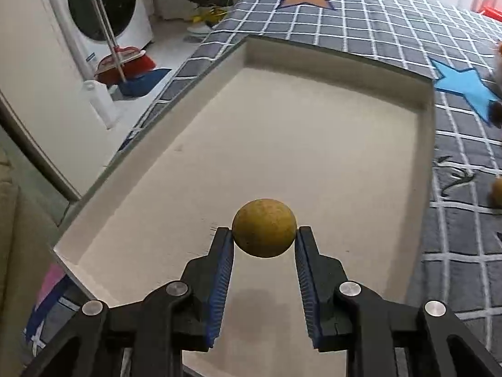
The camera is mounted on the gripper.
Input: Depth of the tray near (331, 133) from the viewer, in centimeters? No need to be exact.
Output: 24 centimeters.
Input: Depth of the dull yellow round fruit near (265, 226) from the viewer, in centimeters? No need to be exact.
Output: 11 centimeters.
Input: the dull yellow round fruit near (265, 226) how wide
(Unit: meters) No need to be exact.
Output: 0.03 meters.
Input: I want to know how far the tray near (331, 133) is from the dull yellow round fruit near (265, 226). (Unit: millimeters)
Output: 149 millimeters.
